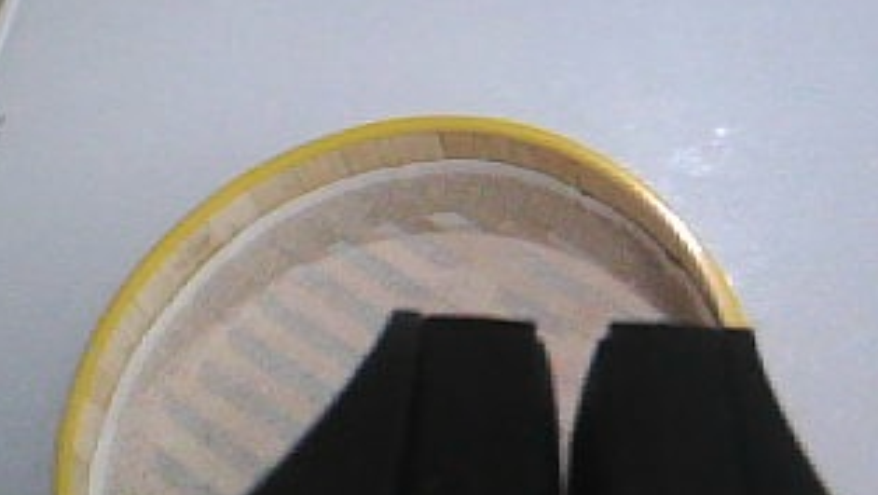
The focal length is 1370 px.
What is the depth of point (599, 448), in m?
0.097
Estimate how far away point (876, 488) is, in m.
0.453
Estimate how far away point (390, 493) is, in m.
0.087
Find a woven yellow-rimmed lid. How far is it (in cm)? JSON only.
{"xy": [241, 325], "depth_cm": 48.8}
